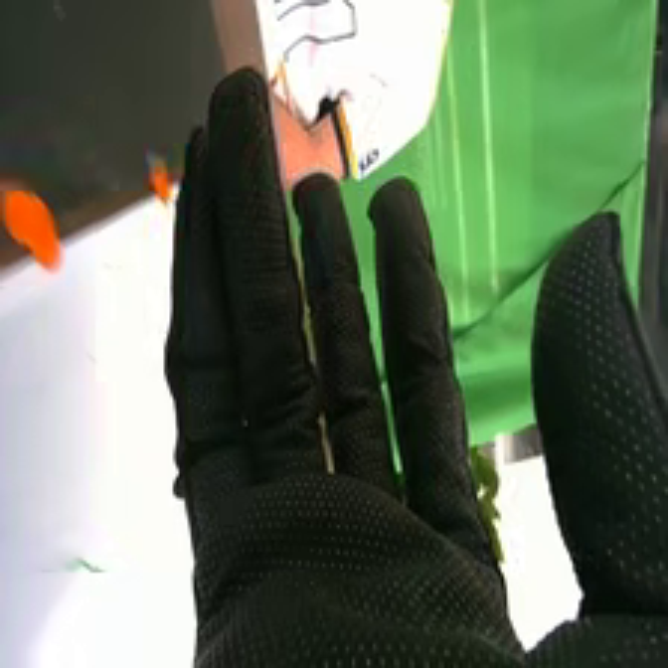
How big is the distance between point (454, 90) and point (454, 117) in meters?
0.051

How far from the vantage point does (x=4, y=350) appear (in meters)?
0.123

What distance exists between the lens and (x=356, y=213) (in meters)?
1.304

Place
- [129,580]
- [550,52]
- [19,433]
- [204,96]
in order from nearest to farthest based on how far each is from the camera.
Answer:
[19,433]
[129,580]
[204,96]
[550,52]

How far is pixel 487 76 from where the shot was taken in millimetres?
1165

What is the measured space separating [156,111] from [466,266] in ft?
4.045

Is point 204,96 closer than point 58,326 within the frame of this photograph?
No

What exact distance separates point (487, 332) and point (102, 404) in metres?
1.345

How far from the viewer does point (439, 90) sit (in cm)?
119.9

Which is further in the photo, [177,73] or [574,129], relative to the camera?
[574,129]

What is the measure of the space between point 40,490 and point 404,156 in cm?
125.2

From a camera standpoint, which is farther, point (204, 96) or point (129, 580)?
point (204, 96)

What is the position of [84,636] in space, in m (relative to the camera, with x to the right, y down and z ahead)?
(-0.106, 0.072, 0.141)

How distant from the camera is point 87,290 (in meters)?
0.156

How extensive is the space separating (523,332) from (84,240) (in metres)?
1.407

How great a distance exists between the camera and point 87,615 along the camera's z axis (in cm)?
14.3

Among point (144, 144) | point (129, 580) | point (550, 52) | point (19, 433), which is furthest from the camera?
point (550, 52)

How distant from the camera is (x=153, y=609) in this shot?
0.176 m

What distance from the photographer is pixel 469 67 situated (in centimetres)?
116.9

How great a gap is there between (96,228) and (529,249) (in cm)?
137.2

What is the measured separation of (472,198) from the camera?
4.072 ft

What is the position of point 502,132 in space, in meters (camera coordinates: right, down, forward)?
(0.587, -0.399, 1.192)

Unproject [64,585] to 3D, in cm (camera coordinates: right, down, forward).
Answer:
(-11.0, 5.8, 13.5)
